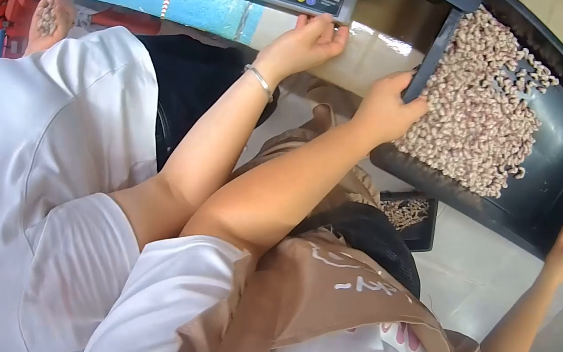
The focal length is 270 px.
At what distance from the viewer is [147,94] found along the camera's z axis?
1.057 ft

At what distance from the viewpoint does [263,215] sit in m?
0.275

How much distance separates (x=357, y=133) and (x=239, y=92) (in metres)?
0.153

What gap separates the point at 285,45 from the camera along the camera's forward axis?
309 mm

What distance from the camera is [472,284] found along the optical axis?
122.1cm

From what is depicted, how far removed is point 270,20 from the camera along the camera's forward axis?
402 mm

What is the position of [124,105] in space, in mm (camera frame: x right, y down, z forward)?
(-202, -84, 296)

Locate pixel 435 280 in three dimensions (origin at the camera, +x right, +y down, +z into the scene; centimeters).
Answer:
(84.2, 60.8, 128.2)

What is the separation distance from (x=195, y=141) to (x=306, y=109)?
0.796m

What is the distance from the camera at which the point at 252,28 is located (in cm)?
40.8

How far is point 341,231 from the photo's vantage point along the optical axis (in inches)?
15.17

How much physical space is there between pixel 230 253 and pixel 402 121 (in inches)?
9.04

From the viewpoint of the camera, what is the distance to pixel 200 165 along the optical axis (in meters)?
0.318

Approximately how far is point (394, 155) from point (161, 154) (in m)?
0.348

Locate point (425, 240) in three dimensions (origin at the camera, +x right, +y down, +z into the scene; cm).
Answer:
(70.1, 33.3, 119.4)

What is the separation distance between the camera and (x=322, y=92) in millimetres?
1037

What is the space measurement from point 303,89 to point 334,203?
70.7cm
